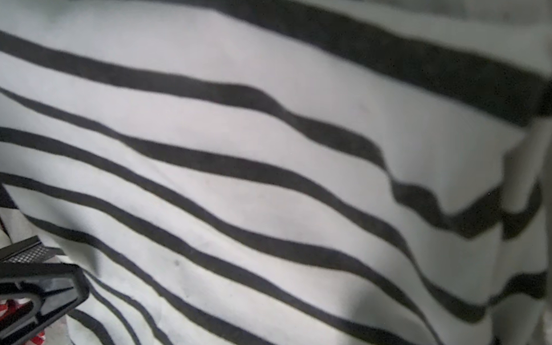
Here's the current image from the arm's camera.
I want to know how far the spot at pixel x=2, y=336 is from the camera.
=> 16.7 cm from the camera.
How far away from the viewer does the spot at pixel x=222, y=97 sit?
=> It's roughly 8.4 cm from the lens.
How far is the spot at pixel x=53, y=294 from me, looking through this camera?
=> 16.9 cm.
